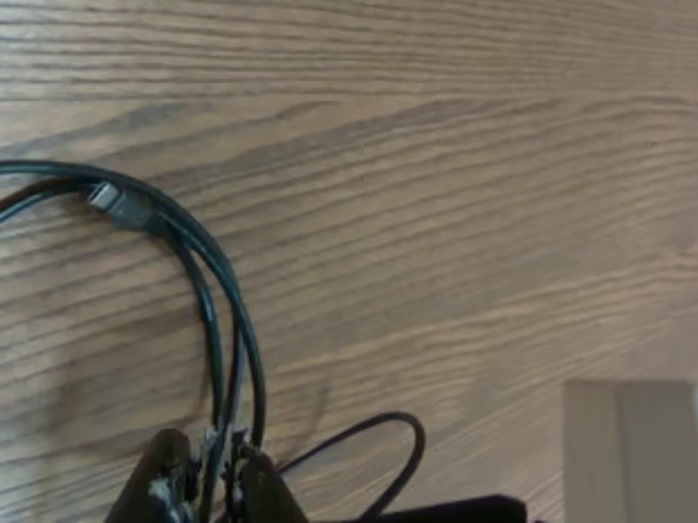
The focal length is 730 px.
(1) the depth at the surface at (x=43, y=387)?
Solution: The camera is 25 centimeters from the surface at (x=43, y=387).
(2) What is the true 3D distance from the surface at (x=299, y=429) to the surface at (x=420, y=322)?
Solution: Somewhere around 9 centimeters.
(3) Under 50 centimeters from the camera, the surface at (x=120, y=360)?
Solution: Yes
